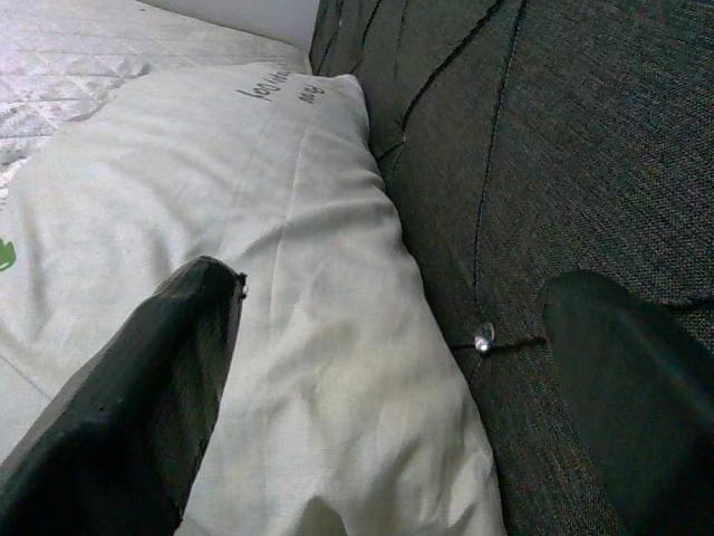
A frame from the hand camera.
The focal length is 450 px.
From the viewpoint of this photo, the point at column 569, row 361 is 9 cm away.
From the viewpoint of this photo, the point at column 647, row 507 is 7 cm away.
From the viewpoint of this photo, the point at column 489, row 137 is 28 cm away.
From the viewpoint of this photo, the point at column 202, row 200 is 28 cm away.
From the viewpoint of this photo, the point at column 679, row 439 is 6 cm away.
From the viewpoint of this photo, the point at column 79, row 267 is 24 cm away.
